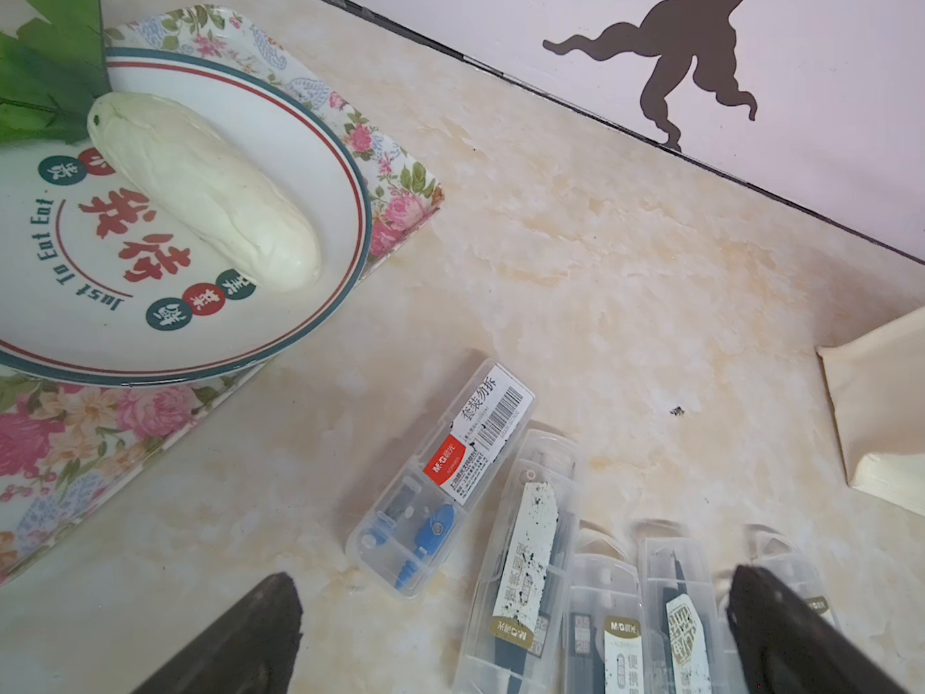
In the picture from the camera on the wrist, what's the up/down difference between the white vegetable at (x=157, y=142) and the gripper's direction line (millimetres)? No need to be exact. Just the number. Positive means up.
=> 70
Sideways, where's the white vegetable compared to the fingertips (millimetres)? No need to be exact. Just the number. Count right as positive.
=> -163
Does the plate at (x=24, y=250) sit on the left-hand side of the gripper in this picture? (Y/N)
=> Y.
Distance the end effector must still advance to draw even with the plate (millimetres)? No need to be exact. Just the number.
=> 143
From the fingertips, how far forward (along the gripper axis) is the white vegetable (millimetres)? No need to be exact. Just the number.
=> 165
